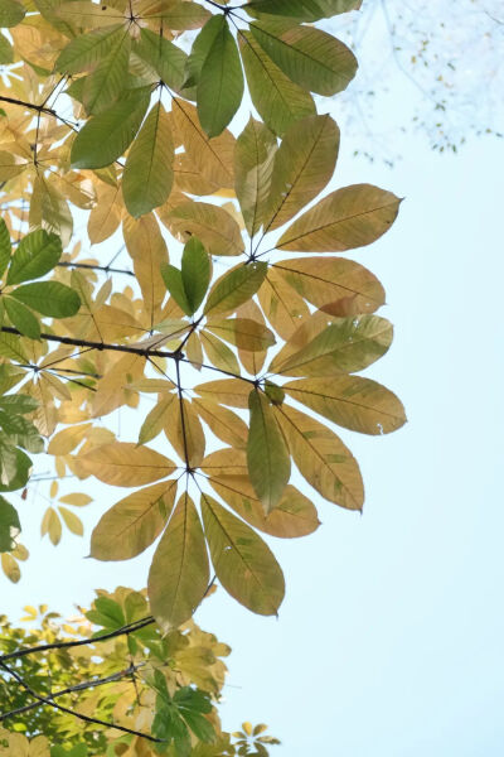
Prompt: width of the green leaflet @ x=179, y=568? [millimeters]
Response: That'd be about 75 millimeters.

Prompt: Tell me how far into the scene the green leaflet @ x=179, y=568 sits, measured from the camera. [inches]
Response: The camera is 54.8 inches from the green leaflet @ x=179, y=568.

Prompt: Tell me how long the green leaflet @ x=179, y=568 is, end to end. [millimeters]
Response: Approximately 180 millimeters.

